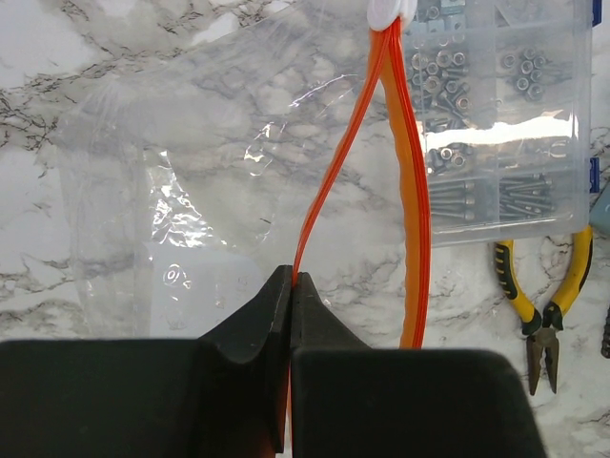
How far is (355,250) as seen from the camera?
32.4cm

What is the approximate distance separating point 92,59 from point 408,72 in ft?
0.832

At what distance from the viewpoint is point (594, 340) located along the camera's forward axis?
0.338 metres

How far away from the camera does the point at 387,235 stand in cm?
32.2

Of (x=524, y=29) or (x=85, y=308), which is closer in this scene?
(x=524, y=29)

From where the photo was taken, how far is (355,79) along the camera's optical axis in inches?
11.86

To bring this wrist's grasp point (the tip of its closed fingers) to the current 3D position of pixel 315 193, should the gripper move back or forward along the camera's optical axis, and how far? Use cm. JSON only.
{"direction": "forward", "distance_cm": 16.6}

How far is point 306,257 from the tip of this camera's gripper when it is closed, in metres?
0.175

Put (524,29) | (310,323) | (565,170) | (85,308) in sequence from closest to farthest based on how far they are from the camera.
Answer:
(310,323), (524,29), (565,170), (85,308)

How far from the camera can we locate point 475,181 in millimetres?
306

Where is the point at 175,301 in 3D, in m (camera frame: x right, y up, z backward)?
(-0.117, -0.060, -0.330)

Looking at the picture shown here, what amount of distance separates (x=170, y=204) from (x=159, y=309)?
9.5 cm

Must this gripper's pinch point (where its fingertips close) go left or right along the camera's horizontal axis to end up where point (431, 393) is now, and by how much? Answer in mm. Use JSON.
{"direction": "right", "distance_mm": 16}

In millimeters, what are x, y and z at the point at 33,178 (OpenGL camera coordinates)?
(-232, 46, -313)

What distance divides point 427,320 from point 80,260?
311 mm

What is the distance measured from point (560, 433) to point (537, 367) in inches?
3.16

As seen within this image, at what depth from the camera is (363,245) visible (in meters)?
0.323

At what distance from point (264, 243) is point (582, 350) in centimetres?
30.8

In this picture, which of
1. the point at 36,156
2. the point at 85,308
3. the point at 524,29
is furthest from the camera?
the point at 85,308

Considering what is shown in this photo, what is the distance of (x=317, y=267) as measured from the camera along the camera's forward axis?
0.326m

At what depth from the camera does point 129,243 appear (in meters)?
0.322

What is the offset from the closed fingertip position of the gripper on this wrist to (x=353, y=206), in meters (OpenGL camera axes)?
(0.045, 0.042, -0.168)

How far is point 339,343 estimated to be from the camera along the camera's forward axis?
0.079 meters

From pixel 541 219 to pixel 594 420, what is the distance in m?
0.215

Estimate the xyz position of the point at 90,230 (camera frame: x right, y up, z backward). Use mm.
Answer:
(-188, 3, -320)

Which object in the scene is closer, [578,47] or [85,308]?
[578,47]
